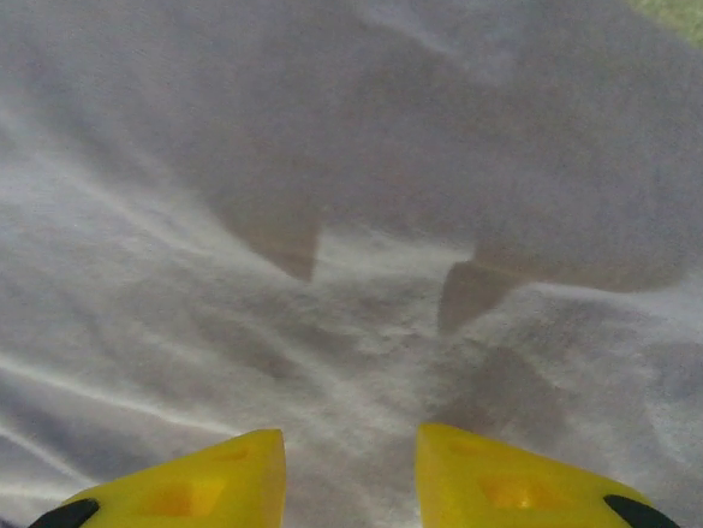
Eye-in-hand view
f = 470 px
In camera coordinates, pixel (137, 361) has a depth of 107 mm.
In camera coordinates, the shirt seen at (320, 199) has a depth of 89 mm.
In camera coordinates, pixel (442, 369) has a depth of 101 mm.
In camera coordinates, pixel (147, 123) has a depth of 86 mm.
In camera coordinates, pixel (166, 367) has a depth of 107 mm.
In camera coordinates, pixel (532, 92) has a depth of 79 mm.
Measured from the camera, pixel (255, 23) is 79 mm away.
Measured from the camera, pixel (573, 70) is 77 mm away.
